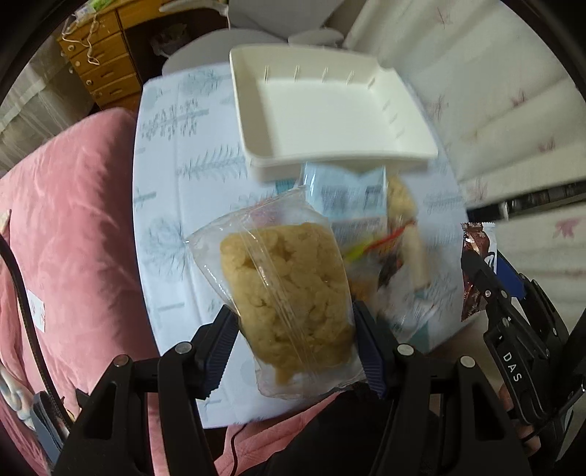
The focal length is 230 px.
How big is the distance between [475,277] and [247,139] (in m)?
0.340

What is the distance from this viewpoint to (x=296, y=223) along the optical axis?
0.348ft

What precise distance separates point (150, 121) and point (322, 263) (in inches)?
15.93

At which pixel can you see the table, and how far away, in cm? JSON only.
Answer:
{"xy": [171, 182], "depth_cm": 29.4}

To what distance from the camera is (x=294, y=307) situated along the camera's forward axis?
0.090m

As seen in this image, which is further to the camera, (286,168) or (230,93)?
(230,93)

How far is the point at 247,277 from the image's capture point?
9.0cm

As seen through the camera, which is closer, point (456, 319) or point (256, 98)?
point (256, 98)

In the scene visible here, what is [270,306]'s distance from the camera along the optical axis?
8.9 cm

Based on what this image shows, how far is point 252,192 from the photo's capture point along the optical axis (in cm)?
31.5

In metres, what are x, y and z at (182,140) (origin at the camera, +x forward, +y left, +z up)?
(0.304, 0.176, 0.173)

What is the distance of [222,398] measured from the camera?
26.8 cm

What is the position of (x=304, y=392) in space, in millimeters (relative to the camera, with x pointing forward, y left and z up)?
(99, -7, -74)

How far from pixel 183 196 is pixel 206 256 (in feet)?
0.773

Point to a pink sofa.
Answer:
(66, 227)

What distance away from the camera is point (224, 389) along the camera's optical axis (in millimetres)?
272

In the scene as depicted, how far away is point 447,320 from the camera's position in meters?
0.358

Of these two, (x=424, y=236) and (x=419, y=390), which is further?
(x=424, y=236)

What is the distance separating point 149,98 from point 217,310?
41.3cm
